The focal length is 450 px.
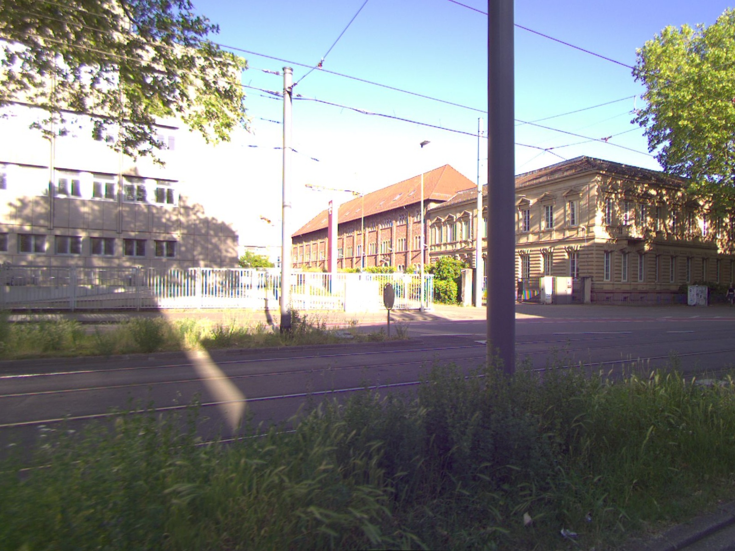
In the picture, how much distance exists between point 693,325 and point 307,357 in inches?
601

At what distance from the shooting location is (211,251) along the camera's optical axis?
43531mm

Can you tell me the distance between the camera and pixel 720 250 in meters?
42.9

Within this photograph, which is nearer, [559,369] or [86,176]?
[559,369]

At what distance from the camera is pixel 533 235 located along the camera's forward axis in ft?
131

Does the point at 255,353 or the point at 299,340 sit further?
the point at 299,340

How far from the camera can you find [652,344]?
11.0 meters

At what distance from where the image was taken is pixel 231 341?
10039 mm

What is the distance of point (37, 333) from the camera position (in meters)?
8.78

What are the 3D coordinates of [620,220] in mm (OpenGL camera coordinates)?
(21055, 4370, -36194)

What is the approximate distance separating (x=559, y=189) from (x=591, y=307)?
13631 mm

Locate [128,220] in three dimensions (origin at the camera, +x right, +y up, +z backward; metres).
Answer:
(-20.62, 4.56, -40.77)

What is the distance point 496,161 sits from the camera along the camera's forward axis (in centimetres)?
381

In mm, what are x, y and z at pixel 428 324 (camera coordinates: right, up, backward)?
(2189, -1685, -15890)

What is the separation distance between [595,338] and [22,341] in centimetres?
1309

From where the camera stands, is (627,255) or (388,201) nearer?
(627,255)

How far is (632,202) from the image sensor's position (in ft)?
119

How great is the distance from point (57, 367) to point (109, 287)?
65.1 feet

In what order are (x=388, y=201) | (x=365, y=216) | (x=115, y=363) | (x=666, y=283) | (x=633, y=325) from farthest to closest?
(x=365, y=216), (x=388, y=201), (x=666, y=283), (x=633, y=325), (x=115, y=363)

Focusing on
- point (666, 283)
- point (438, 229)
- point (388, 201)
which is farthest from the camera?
point (388, 201)

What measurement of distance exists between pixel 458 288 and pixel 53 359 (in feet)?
81.8

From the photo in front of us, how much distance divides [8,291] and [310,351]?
22127 millimetres

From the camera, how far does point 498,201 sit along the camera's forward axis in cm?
385
